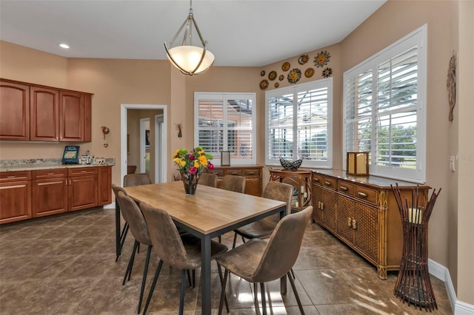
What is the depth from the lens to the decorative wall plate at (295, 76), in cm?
431.6
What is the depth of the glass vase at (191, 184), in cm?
224.2
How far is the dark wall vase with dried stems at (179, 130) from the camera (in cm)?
466.4
